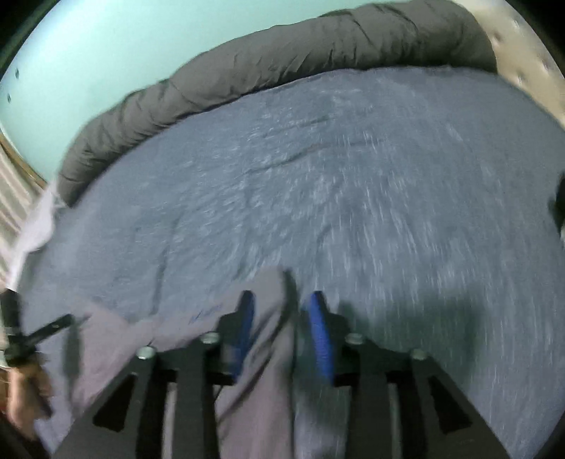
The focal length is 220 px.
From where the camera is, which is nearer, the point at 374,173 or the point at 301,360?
the point at 301,360

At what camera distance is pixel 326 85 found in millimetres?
380

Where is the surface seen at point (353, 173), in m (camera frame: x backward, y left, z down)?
(-0.217, -0.077, -0.074)

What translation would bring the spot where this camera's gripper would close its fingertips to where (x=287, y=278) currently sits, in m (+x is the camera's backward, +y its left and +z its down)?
(-0.047, -0.004, -0.007)

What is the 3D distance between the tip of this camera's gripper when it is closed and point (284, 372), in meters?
0.056

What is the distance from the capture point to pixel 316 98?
13.90 inches

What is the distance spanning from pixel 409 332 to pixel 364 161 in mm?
183

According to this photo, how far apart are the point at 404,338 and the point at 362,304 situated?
42 millimetres

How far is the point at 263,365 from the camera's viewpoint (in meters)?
0.141

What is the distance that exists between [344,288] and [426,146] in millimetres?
208

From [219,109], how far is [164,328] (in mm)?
537

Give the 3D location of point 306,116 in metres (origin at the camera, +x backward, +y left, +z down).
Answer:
(-0.316, -0.042, -0.208)

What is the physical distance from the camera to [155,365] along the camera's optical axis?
0.200 feet

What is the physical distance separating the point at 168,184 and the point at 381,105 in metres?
0.395

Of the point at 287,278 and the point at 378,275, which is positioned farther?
the point at 287,278

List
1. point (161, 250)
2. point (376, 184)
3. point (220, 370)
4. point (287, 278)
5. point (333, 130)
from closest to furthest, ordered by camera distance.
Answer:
point (220, 370)
point (287, 278)
point (376, 184)
point (161, 250)
point (333, 130)

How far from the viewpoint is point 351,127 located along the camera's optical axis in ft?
0.872

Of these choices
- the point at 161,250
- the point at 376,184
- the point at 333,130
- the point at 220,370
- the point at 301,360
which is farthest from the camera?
the point at 333,130

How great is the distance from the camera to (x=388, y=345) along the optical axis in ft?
0.403

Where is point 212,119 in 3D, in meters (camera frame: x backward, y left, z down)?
(-0.460, 0.173, -0.306)

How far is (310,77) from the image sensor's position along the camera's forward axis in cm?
42.6

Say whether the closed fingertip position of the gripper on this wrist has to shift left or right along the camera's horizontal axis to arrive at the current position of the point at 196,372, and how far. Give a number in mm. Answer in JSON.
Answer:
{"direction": "left", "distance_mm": 29}

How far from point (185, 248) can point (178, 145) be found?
336 mm

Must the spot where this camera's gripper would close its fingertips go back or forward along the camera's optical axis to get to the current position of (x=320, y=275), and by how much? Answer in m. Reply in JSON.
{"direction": "forward", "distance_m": 0.039}

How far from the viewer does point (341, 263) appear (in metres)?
0.168

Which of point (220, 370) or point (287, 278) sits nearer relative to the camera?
point (220, 370)

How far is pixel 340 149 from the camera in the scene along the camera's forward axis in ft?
0.800
